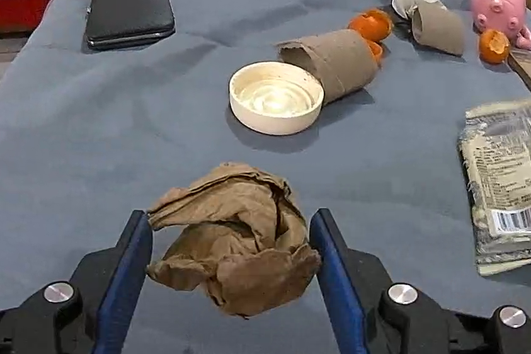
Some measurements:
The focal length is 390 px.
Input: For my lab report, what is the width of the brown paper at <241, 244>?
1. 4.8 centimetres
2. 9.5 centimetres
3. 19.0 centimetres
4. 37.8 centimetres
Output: 1.
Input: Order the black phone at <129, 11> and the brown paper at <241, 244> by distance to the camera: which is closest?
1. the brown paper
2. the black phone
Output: 1.
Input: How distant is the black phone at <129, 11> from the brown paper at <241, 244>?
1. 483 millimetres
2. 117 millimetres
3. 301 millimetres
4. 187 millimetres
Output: 3.
